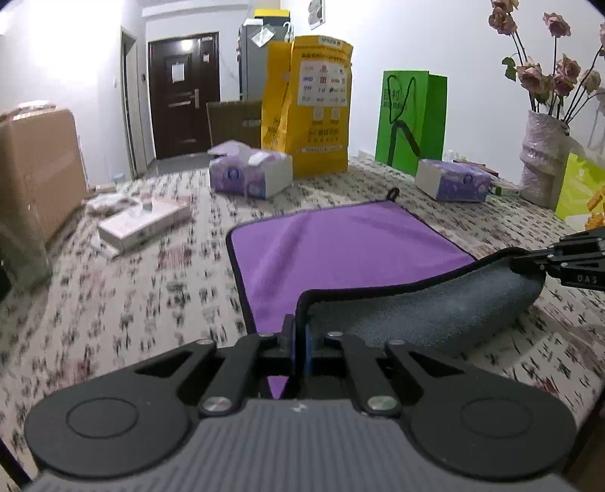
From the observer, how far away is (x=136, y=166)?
3382 mm

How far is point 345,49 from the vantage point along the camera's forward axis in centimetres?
47.2

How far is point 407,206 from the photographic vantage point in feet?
1.564

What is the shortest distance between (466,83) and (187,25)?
15.100ft

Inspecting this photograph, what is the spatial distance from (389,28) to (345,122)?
107.0 cm

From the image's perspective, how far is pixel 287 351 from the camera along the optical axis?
9.9 centimetres

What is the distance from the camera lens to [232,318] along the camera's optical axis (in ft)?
0.801

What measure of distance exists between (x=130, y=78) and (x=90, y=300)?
427.5 centimetres

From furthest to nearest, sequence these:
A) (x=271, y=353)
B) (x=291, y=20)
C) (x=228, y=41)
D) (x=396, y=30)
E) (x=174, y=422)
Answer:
(x=228, y=41) > (x=291, y=20) > (x=396, y=30) > (x=271, y=353) > (x=174, y=422)

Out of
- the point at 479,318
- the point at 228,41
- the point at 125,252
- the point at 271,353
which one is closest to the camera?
the point at 271,353

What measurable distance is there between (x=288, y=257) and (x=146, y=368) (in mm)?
252

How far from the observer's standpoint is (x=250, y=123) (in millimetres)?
1179

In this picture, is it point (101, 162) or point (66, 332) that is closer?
point (66, 332)

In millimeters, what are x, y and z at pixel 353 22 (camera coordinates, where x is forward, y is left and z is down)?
(1350, -334, -1479)

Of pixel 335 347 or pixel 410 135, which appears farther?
pixel 410 135

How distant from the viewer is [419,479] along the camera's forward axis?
34mm

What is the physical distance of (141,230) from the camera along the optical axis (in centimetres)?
35.4

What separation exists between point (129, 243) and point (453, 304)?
390 mm

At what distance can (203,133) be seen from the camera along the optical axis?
4.176 metres

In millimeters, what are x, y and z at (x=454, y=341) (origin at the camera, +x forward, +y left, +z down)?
(178, -112, 65)

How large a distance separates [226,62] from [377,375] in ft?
16.280

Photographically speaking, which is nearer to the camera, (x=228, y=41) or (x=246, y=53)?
(x=246, y=53)

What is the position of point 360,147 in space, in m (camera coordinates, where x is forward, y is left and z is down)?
(1.722, -0.386, -0.682)
